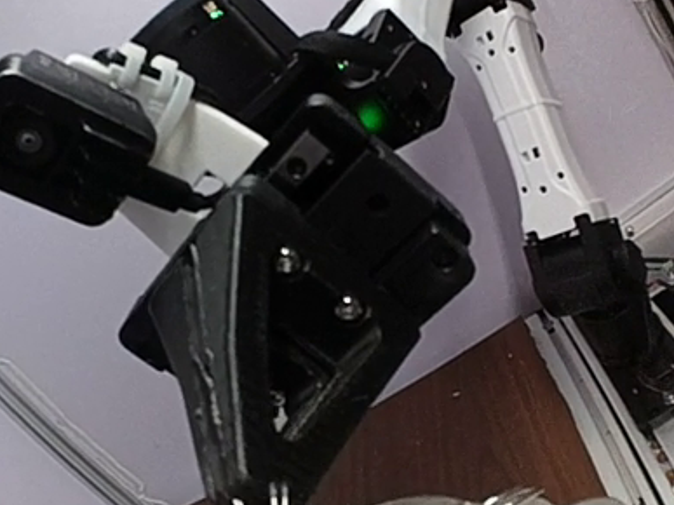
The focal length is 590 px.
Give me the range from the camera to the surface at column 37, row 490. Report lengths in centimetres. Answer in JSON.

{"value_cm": 75.0}

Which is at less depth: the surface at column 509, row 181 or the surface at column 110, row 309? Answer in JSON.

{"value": "surface at column 509, row 181"}

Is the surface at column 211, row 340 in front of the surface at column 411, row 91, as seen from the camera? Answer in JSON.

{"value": true}

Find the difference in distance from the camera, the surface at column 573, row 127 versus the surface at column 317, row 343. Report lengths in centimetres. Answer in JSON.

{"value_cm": 47.7}

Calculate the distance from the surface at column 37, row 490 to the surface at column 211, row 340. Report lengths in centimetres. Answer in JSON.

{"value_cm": 82.5}

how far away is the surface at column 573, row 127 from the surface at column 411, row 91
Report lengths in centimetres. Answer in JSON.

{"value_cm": 44.2}

